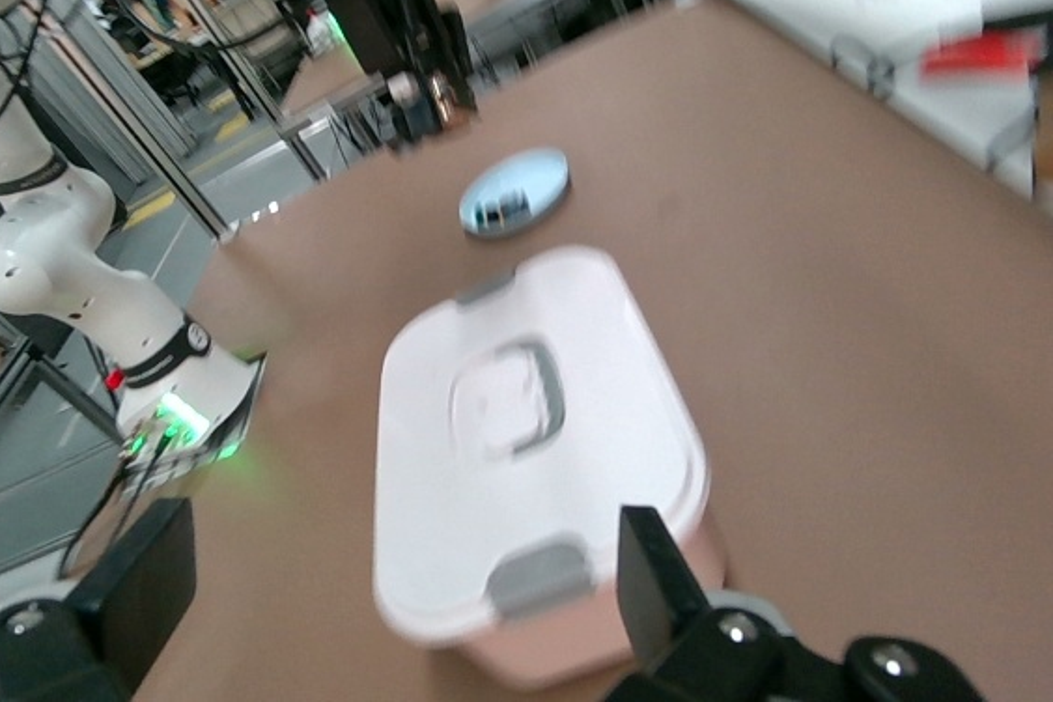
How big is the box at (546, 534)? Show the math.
Actual size ≈ 33.9 cm
Edge pixels: (433, 308), (610, 662)
Apparent size = √((610 - 433)² + (662 - 308)²) = 396 px
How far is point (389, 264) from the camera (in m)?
1.159
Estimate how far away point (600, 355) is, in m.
0.562
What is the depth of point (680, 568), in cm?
12.1
